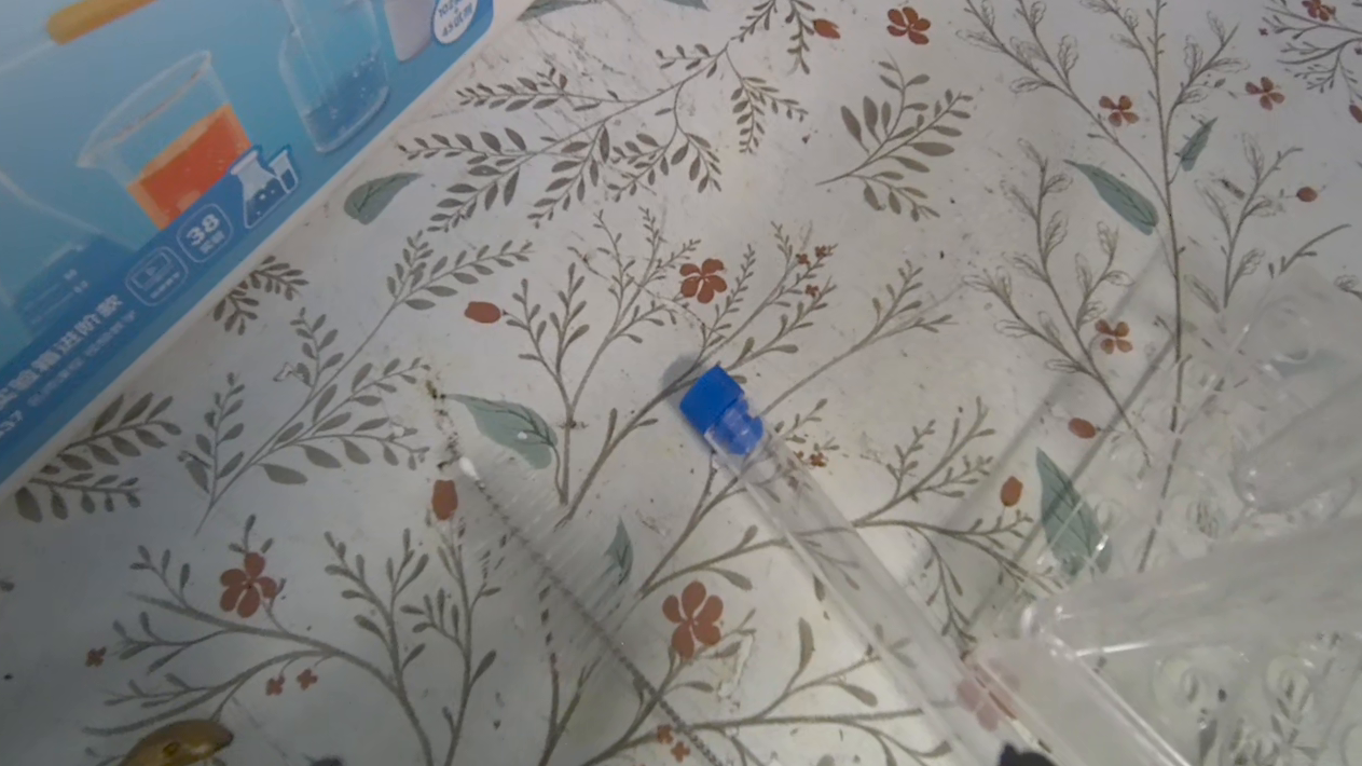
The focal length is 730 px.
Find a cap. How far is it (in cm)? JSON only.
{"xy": [713, 406], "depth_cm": 18.8}
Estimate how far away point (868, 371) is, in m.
0.210
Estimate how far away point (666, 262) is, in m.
0.216
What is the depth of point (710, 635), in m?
0.179
